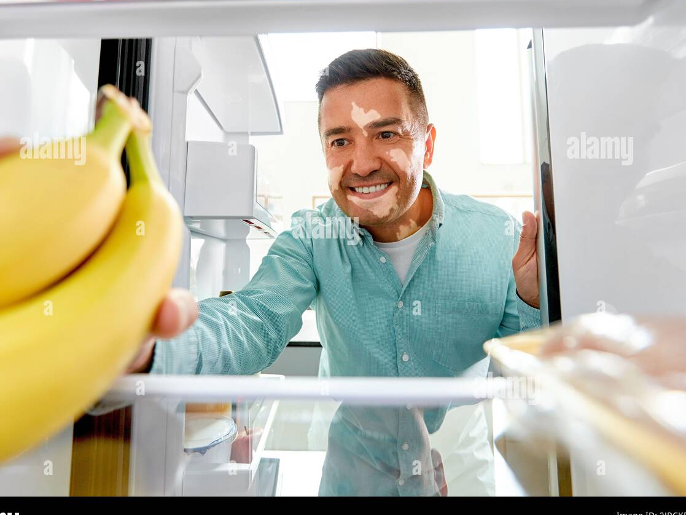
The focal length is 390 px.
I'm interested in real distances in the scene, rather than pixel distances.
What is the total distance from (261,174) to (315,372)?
1.15 meters

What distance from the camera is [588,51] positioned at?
14.7 inches

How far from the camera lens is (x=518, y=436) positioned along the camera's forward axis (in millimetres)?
377

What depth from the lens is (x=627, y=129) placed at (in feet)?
1.22

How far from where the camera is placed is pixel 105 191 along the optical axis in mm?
254

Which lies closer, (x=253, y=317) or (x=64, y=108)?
(x=64, y=108)

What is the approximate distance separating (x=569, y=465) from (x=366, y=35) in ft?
2.38

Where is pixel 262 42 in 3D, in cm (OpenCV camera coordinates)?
(-12, -32, 58)

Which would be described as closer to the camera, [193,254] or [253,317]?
[253,317]

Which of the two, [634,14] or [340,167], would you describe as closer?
[634,14]

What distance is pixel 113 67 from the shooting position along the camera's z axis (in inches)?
15.5

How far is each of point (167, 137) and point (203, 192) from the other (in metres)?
0.08

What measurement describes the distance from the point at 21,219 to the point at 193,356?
207 mm

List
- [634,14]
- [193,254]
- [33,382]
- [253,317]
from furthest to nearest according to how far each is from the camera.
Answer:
[193,254] → [253,317] → [634,14] → [33,382]

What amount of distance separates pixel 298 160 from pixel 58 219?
1588 millimetres

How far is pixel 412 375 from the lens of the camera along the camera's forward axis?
0.52 metres

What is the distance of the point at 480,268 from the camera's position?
0.58 metres

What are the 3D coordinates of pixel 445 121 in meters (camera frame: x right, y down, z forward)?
(0.48, -0.64, 1.87)

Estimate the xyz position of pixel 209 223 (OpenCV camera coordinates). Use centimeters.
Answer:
(-21, -5, 58)

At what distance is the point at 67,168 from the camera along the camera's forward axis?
254mm

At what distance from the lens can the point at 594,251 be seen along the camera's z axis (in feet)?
1.20

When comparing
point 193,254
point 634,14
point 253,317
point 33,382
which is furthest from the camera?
point 193,254

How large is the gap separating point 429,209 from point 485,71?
1308 millimetres
